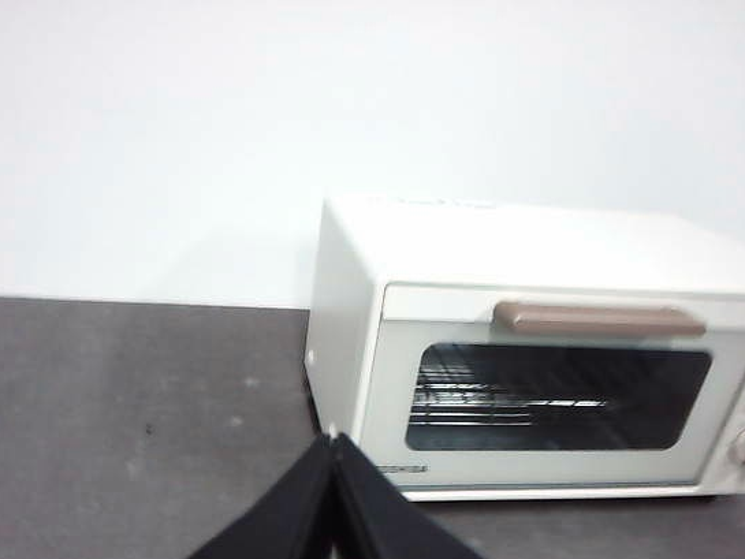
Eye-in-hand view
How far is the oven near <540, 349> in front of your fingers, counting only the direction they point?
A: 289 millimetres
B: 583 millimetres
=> A
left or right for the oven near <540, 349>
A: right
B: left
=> A
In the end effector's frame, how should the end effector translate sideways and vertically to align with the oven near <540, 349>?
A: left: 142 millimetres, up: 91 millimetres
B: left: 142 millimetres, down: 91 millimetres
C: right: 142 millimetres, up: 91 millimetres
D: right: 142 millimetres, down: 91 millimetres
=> D
